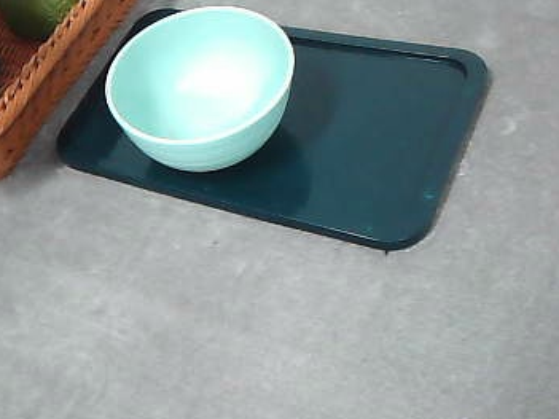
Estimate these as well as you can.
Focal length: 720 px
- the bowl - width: 5 inches
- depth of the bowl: 20 inches
